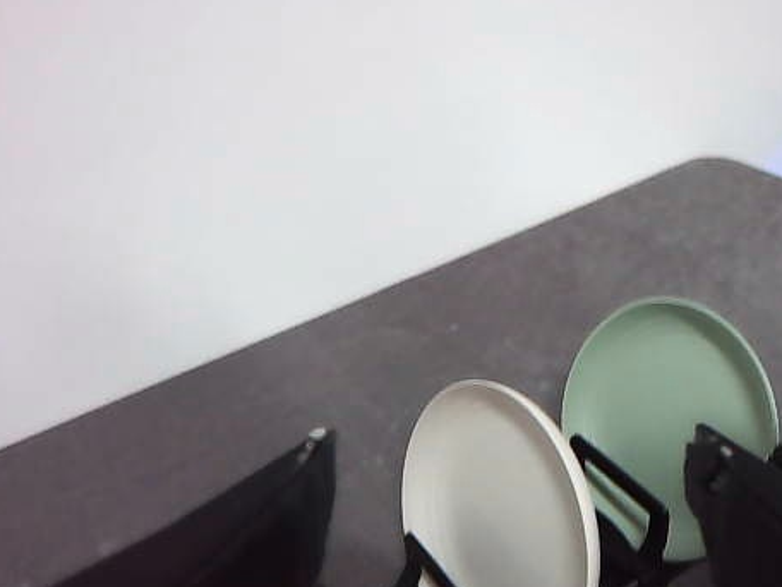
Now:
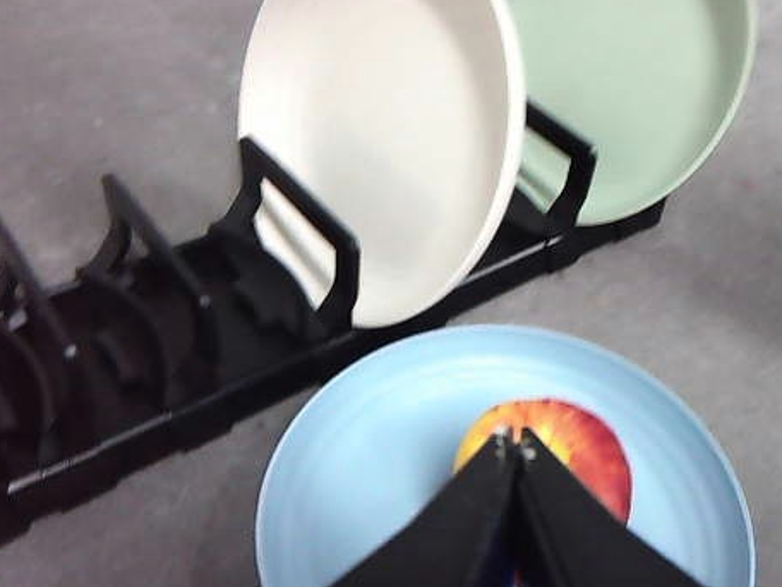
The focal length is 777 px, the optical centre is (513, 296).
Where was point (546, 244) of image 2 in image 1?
[639, 582]
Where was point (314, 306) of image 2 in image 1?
out of view
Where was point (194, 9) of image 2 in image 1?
[359, 359]
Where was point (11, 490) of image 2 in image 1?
out of view
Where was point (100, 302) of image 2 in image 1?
out of view
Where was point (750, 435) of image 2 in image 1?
out of view
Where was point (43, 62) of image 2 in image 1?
[258, 432]
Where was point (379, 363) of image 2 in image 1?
out of view
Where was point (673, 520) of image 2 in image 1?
out of view
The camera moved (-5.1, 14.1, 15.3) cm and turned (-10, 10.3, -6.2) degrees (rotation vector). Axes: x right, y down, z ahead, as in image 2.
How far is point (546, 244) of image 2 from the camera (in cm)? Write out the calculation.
Match in image 1: (639, 582)
Lens distortion: small
Corrected for the turn = (639, 582) rotated by (10, -10.3, 6.2) degrees = (473, 438)
Shift in y = 438 - 244 = 194 px
Pixels from centre = 438 - 296 = 142 px
Depth = (focal length * move down - pixels from centre * move ahead) / shift = (777 * 14.1 - 142 * 15.3) / 194 = (10955.7 - 2172.6) / 194 = 8783.1 / 194 = 45.3 cm
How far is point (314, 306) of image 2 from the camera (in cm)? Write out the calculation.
Match in image 1: out of view, so can't triangulate
Depth: about 39.7 cm
